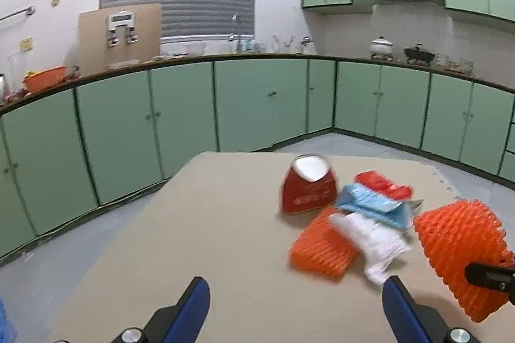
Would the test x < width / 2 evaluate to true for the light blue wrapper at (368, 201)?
No

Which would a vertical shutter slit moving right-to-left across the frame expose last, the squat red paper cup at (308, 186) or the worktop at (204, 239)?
The worktop

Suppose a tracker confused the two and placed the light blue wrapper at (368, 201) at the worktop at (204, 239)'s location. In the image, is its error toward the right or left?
Left

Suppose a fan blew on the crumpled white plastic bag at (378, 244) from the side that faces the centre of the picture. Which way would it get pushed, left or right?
Right

